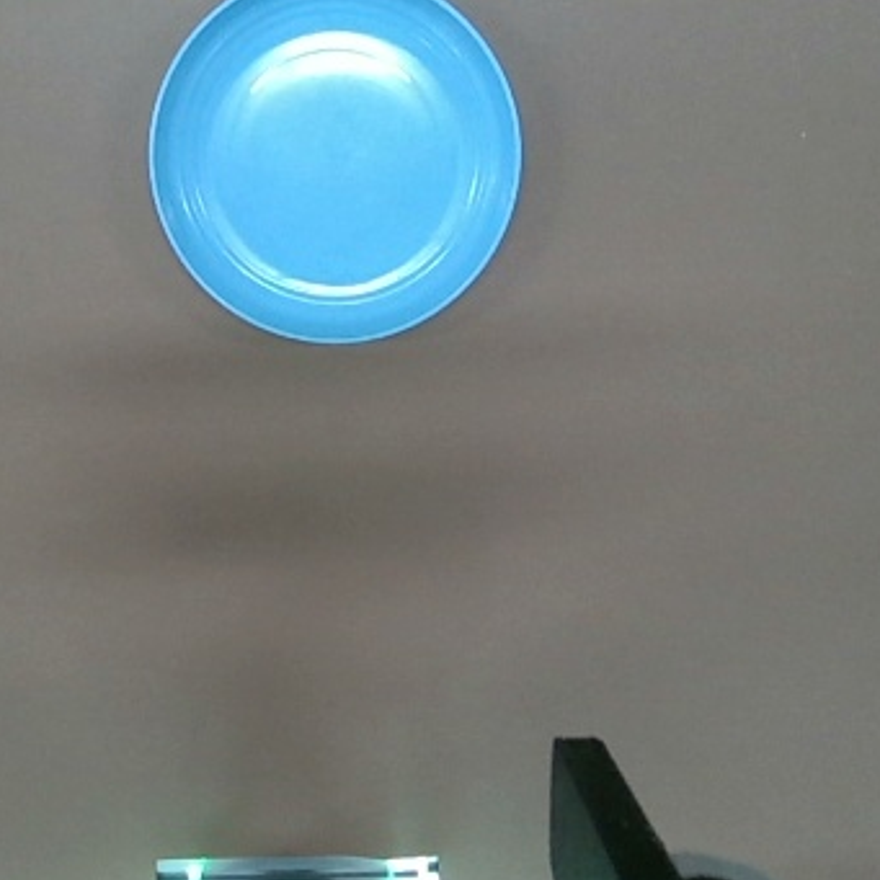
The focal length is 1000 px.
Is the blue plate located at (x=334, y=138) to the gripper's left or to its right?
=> Right.
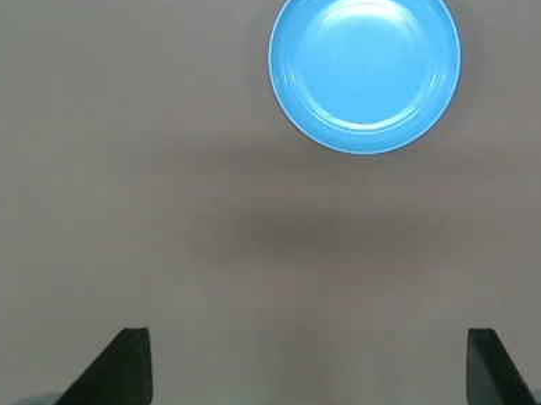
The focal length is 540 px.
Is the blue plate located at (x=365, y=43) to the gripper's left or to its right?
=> Right.
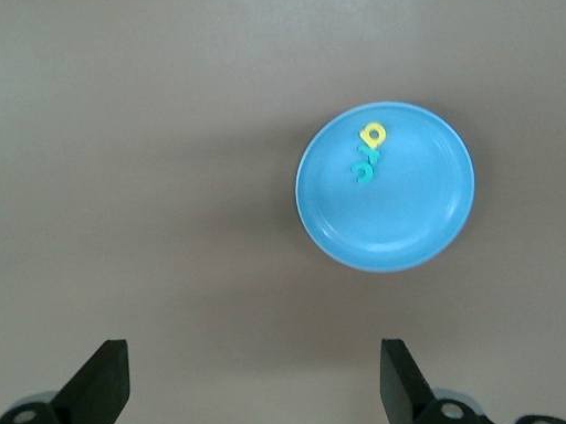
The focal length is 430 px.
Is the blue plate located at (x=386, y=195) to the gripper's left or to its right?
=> Right.
